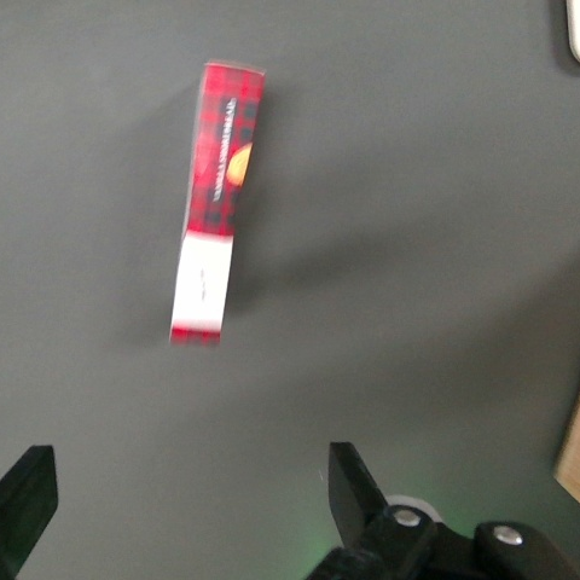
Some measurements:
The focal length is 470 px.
the box near x=218, y=199 relative to gripper - Right 0.9 centimeters; up 9.2 centimeters; forward 20.0 centimeters
